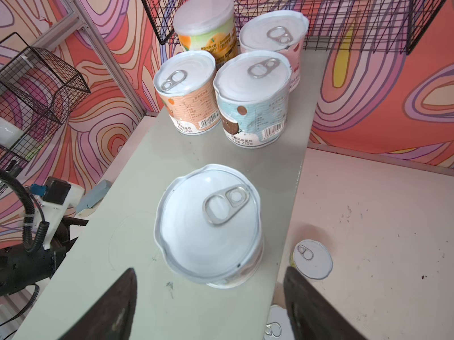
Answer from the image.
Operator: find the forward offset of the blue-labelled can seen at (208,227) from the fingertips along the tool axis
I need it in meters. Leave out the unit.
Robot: 0.034
